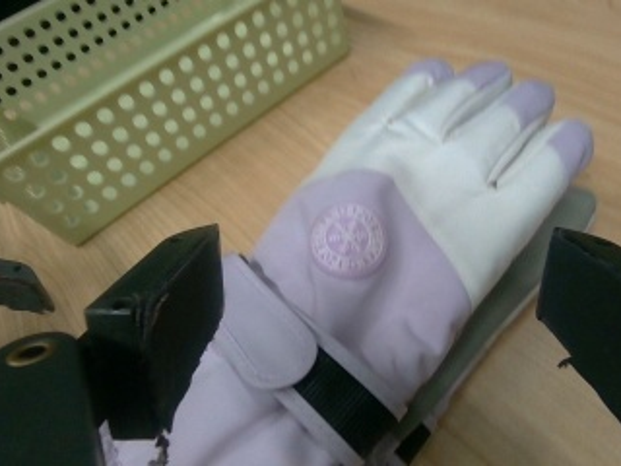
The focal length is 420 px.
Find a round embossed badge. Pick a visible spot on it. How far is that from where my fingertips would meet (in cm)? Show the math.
Where the fingertips would meet: at (371, 265), depth ≈ 11.2 cm
Round embossed badge: at (346, 232), depth ≈ 15.5 cm
Ahead = object depth − fingertip depth = 15.5 − 11.2 = 4.3 cm
Right of the fingertips ≈ -0.6 cm
Down from the fingertips ≈ -0.9 cm
Total distance = √(ahead² + right² + down²) = √(4.3² + (-0.6)² + (-0.9)²) = 4.4 cm
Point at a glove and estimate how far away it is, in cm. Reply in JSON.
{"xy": [398, 233], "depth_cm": 16.0}
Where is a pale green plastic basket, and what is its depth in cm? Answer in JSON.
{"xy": [109, 133], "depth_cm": 26.0}
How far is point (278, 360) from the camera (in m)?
0.137
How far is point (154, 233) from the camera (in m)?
0.284
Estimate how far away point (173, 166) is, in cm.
30.4
